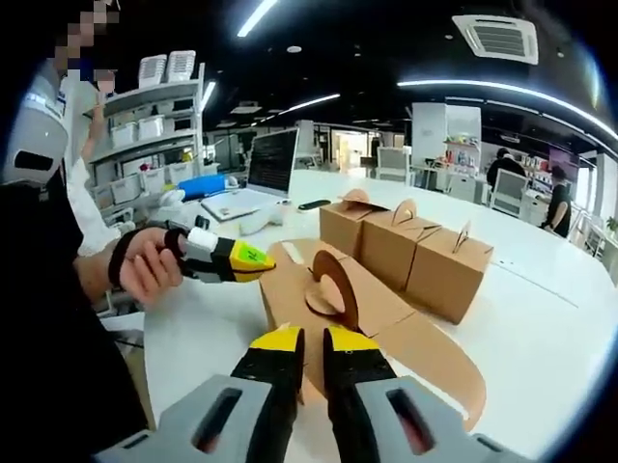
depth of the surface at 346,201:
36 cm
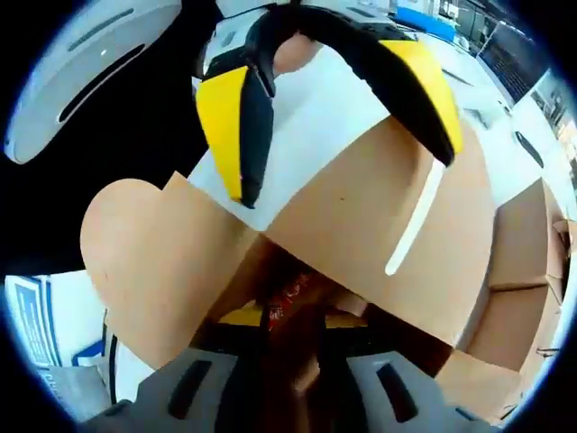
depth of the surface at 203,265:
7 cm
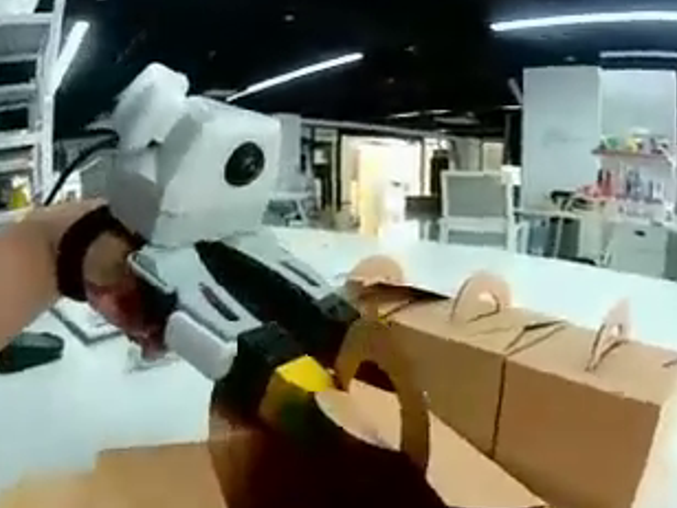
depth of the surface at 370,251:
111 cm
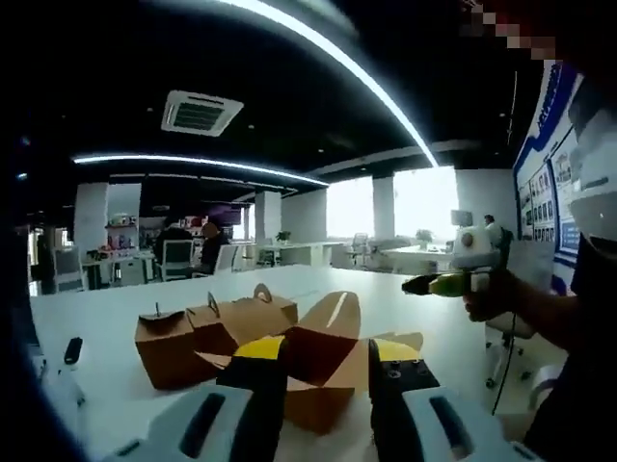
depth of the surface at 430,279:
23 cm
